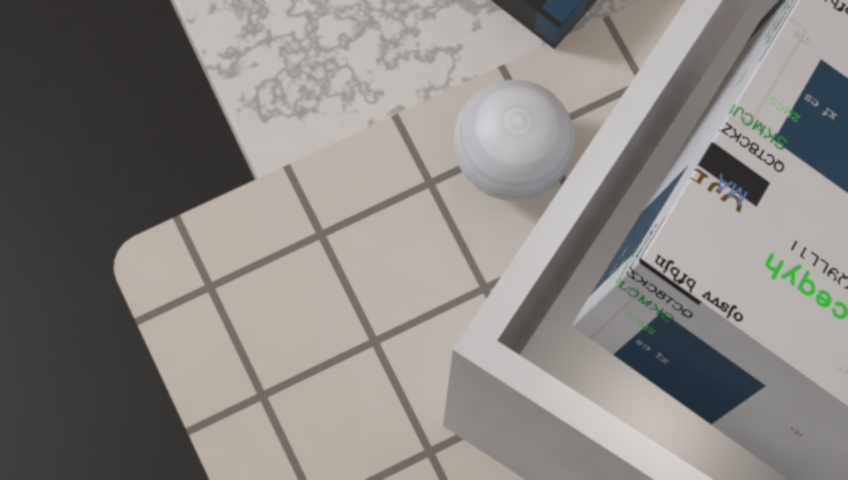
Find the distance between the ball at pixel (514, 140) and the camera.
[A] 82.4 in [B] 131.8 in [C] 32.3 in [D] 51.6 in
=> C
camera to the surface at (59, 218) distance pls
[A] 111.2 in [B] 69.4 in [C] 178.3 in [D] 285.9 in
=> B
Please give distance of the ball at pixel (514, 140) from the surface at (843, 14).
[A] 7.0 in [B] 4.2 in [C] 11.5 in
=> A
I'm wondering how far the surface at (706, 118) is from the surface at (721, 466).
[A] 1.8 in [B] 15.9 in [C] 3.7 in [D] 7.7 in
=> D
Quick one: depth of the surface at (706, 118)?
[A] 28.1 in [B] 60.9 in
=> A
The surface at (753, 472) is how far from the camera?
[A] 142.7 in [B] 68.4 in [C] 297.5 in [D] 32.8 in
=> D
